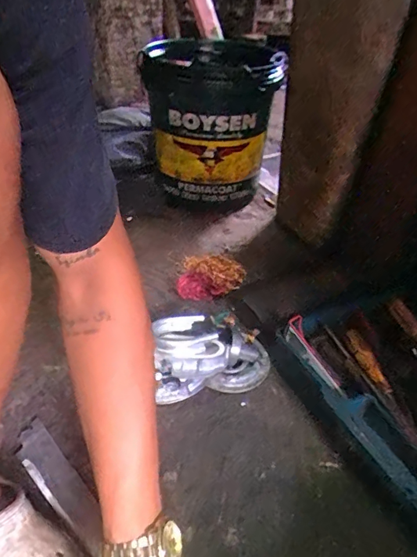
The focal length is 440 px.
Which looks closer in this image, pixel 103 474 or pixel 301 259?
pixel 103 474

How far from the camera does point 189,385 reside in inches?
23.37

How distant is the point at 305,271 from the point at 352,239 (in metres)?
0.18

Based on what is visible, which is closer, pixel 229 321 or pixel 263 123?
pixel 229 321

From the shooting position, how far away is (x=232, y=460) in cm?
55.3

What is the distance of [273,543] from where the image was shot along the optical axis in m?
0.48

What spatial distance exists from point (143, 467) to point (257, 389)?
286mm

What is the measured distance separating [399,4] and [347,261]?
1.321 ft

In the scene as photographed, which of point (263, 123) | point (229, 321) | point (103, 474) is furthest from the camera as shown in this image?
point (263, 123)

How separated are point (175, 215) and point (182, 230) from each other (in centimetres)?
4.2

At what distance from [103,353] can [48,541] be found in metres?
0.20

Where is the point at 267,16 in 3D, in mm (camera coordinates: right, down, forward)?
(231, -1025, 1727)

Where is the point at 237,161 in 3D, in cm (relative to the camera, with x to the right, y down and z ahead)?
(6.3, -24.9, 94.4)

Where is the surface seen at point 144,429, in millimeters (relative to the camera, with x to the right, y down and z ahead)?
(-57, 135, 394)

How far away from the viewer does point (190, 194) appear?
3.230 feet

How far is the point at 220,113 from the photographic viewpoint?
34.69 inches

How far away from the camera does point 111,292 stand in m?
0.38

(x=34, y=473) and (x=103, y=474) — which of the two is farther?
(x=34, y=473)

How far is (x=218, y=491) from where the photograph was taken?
0.52 m

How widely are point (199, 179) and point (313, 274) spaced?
31.8 cm

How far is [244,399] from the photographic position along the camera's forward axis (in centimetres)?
62.2

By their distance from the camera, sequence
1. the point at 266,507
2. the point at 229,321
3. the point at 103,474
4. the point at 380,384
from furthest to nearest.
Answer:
the point at 229,321 > the point at 380,384 > the point at 266,507 > the point at 103,474

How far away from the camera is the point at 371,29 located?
71.1cm
